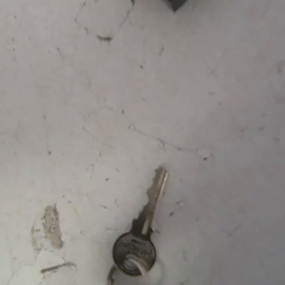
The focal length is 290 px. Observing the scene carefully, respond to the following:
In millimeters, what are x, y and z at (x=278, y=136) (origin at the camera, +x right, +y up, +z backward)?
(42, 1, -97)

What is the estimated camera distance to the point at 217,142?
10.2 cm

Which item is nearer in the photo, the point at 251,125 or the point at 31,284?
the point at 251,125

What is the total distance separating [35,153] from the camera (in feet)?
0.410

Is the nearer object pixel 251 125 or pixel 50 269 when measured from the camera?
pixel 251 125

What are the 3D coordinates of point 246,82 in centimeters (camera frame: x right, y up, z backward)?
(3.3, 1.8, -10.0)

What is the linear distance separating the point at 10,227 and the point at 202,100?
0.325 feet

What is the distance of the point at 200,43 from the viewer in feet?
0.344

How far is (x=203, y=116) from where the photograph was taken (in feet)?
0.341

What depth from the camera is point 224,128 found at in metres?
0.102

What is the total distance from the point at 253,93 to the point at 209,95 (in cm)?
1.3

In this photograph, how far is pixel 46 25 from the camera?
12.4cm

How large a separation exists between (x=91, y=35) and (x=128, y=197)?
6.2 centimetres

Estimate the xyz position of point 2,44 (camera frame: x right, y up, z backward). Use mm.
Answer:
(-65, 42, -132)

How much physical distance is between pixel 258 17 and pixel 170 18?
0.094 ft

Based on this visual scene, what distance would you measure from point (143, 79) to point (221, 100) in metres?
0.029

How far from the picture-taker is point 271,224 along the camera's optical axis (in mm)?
97

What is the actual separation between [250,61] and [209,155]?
0.101 ft

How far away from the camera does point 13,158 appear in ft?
0.422

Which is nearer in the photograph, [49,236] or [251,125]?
[251,125]

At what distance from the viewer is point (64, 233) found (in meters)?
0.120
